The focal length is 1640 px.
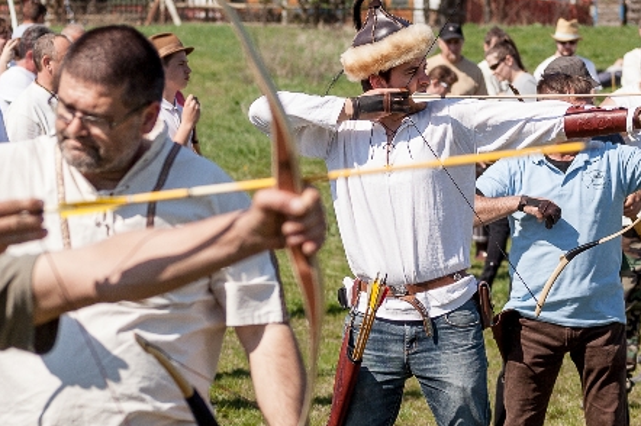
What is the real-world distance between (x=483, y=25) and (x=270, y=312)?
108 ft

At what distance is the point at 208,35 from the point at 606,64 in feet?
26.8

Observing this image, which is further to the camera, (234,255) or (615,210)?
(615,210)

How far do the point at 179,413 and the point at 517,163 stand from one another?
361 centimetres

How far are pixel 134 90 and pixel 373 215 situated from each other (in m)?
2.10

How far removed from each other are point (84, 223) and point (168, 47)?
13.4ft

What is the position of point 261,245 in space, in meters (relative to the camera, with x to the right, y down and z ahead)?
(-0.10, 0.05, 2.70)

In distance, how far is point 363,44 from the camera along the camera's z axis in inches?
213

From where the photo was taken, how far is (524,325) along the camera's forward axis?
6.53m

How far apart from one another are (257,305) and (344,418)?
82.3 inches

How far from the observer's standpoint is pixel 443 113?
5.44 meters

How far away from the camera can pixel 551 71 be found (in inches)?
285

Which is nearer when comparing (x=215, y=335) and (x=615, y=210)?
(x=215, y=335)

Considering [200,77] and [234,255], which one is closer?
[234,255]

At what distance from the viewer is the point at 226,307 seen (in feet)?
11.7

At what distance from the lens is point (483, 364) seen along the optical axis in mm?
5403

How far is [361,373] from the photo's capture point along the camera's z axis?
18.1ft

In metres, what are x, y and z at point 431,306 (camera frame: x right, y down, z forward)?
(0.36, 0.31, 5.36)

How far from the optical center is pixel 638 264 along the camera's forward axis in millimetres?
8942

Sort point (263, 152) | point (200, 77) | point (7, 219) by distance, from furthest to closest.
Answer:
point (200, 77) → point (263, 152) → point (7, 219)

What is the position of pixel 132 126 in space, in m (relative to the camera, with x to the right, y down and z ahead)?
(-0.39, -0.18, 3.40)

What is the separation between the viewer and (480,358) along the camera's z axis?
543 cm

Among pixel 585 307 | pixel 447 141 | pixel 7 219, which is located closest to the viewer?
pixel 7 219
